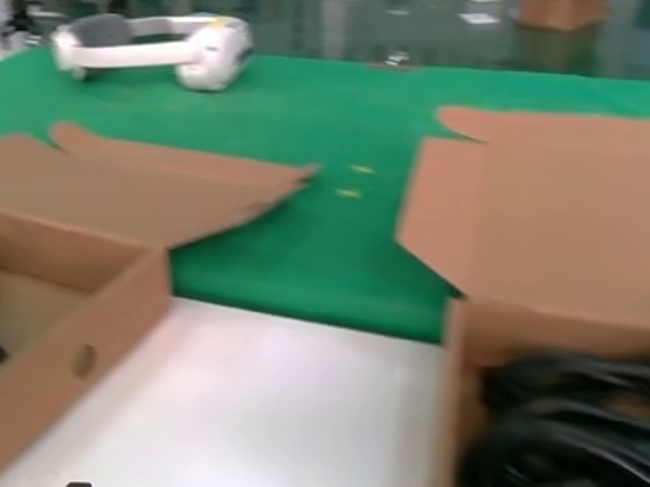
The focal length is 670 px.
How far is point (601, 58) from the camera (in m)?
3.417
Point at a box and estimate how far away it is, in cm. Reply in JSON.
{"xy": [77, 221], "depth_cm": 48.9}
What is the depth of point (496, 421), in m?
0.299
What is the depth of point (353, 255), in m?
0.494
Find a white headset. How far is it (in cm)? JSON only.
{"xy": [212, 53], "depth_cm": 80.1}
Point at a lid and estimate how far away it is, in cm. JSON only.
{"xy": [156, 195], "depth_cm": 56.2}
